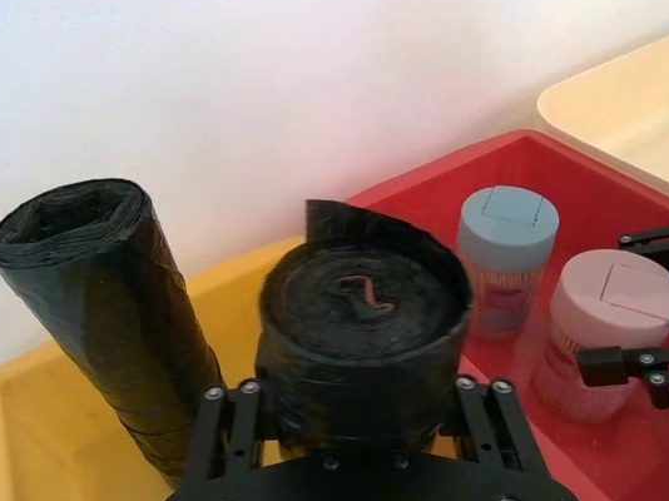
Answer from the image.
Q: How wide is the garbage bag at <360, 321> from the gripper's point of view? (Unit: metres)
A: 0.043 m
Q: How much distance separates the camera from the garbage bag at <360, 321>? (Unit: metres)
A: 0.101 m
